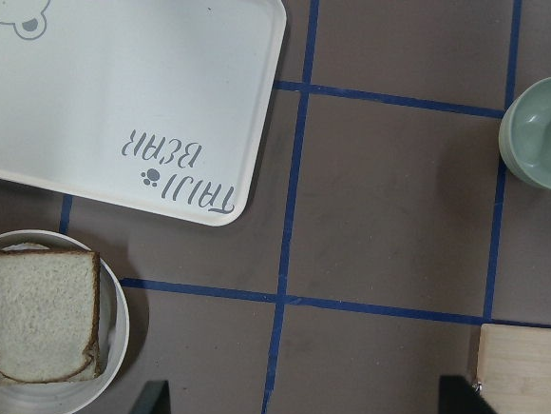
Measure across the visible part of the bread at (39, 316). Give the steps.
Physical size ≈ 14.2 cm
Edge pixels: (38, 248), (41, 382)
Size in the image = √((41 - 38)² + (382 - 248)²) = 134 px
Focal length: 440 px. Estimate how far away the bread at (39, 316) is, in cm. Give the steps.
Distance from the camera = focal length · physical size / size in the image = 440 · 14.2 / 134 = 46.6 cm
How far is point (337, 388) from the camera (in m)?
0.493
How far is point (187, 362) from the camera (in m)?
0.486
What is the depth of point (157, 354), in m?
0.485
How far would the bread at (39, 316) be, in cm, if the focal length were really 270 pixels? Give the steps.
Distance from the camera = focal length · physical size / size in the image = 270 · 14.2 / 134 = 28.6 cm
